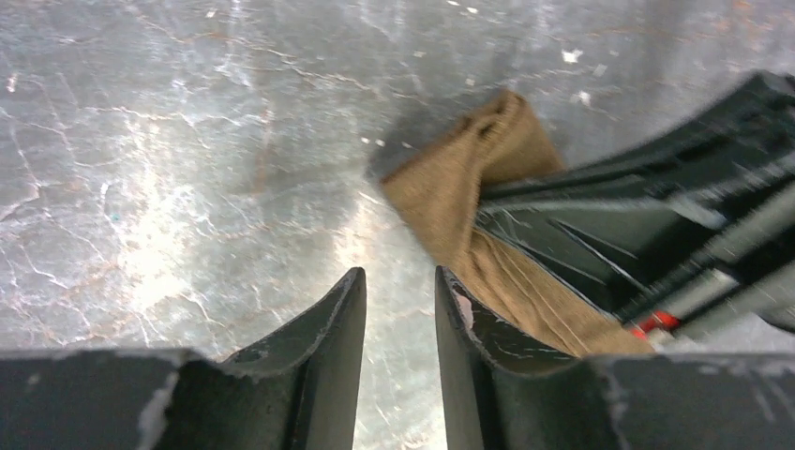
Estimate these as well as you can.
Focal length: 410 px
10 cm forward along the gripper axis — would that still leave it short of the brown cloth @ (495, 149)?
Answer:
no
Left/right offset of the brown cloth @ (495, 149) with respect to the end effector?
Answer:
right by 4.6 cm
